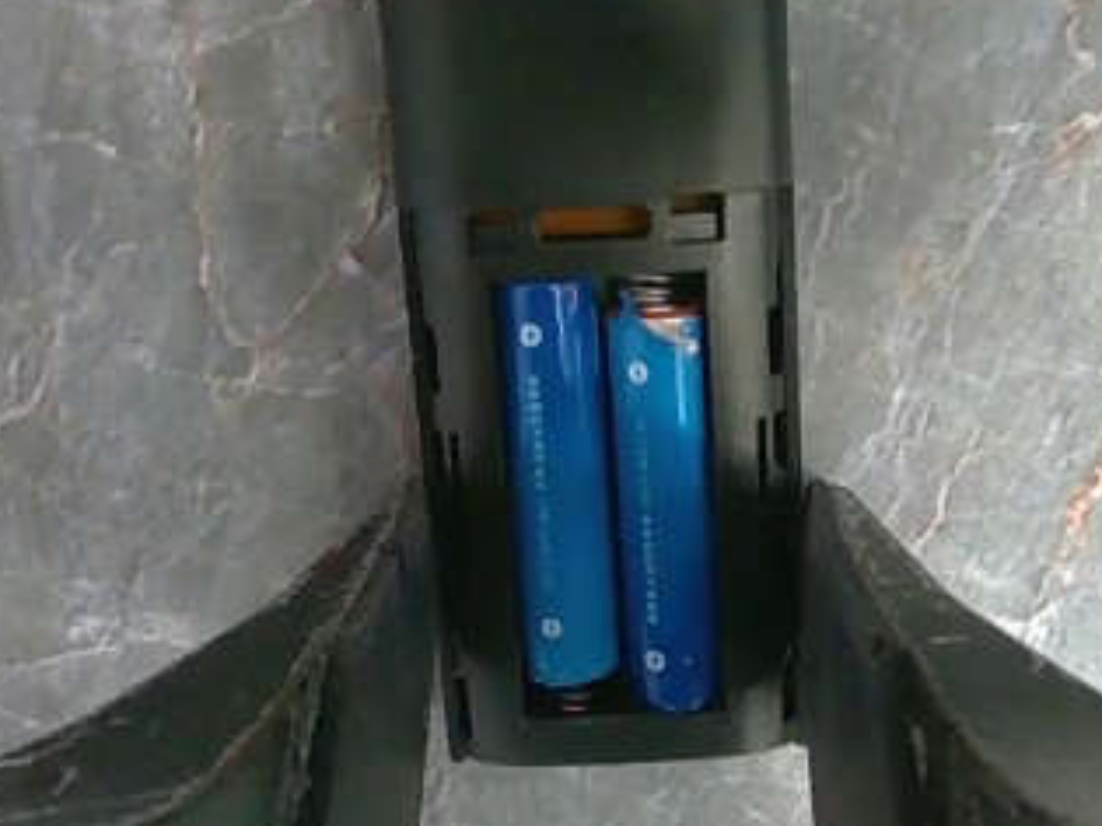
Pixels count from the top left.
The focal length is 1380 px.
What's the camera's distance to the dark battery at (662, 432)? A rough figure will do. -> 14 cm
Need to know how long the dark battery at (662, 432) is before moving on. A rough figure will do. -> 5 cm
